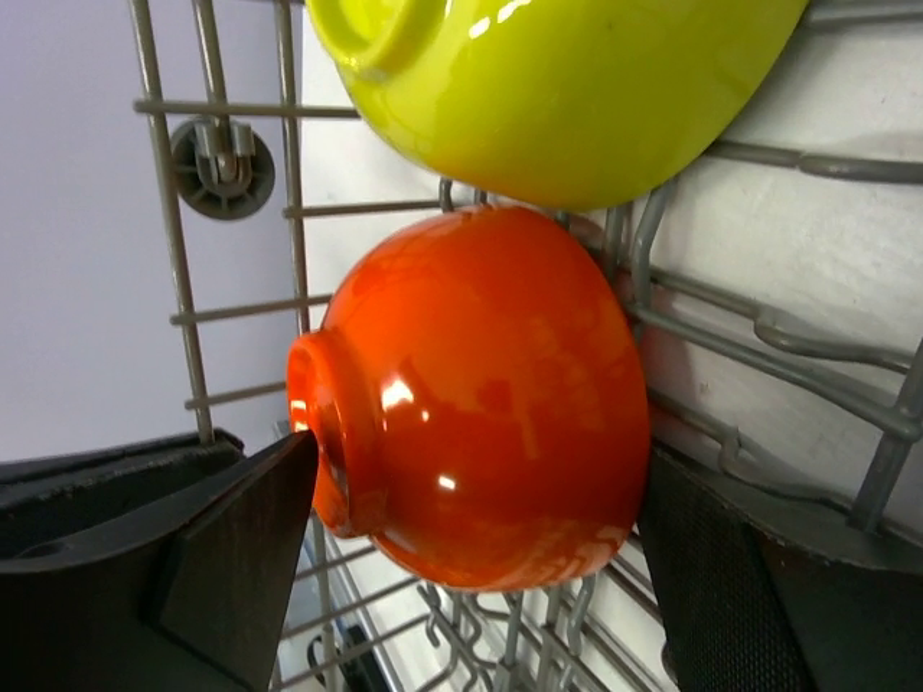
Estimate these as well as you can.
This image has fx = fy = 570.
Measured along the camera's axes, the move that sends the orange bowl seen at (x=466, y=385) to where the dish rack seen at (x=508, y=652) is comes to 14 mm right, 102 mm down and 95 mm forward.
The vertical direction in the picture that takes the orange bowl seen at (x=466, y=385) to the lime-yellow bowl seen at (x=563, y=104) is up.
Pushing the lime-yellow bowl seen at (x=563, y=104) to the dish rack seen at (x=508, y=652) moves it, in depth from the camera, farther
